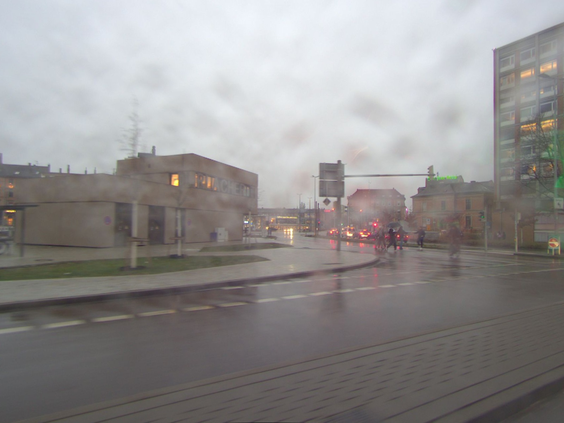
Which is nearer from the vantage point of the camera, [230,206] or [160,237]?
[160,237]

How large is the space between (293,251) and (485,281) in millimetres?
11144

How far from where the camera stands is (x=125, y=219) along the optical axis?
2364 centimetres

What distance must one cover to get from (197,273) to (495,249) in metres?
25.4

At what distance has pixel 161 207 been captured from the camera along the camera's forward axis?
26.8 meters

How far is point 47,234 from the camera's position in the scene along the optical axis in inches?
911

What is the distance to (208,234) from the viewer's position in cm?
3223

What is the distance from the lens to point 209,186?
32608mm

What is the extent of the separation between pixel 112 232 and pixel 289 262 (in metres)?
14.3

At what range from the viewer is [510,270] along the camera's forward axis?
24708 millimetres

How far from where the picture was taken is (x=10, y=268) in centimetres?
1303

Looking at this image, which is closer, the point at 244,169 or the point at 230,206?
the point at 230,206

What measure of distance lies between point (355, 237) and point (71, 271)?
141ft

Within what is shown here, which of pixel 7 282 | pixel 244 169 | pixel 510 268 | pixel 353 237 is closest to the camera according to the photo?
pixel 7 282

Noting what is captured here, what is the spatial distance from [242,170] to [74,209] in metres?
19.2

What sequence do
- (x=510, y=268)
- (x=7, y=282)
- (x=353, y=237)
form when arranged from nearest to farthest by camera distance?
(x=7, y=282) → (x=510, y=268) → (x=353, y=237)

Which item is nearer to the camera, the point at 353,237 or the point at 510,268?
the point at 510,268

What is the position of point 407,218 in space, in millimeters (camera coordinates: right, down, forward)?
(22758, 1144, 64348)

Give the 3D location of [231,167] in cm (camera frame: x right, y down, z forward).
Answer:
(-530, -447, 3627)

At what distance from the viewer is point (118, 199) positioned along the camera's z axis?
890 inches

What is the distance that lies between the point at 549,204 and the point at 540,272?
4.74 m

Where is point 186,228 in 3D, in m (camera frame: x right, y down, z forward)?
(-8.15, 1.42, 29.13)

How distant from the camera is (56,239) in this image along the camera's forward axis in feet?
74.8
